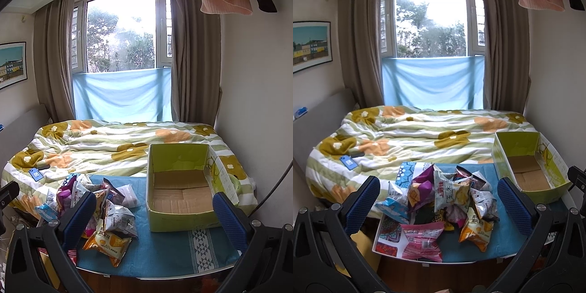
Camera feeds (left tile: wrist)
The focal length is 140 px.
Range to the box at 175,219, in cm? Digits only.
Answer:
28.9
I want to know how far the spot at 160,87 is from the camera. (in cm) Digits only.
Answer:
150.4
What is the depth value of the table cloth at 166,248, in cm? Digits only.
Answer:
30.1
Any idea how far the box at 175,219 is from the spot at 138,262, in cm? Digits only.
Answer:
16.2
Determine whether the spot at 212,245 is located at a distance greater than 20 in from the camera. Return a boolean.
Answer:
False
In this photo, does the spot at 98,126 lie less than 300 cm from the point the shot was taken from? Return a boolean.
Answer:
True
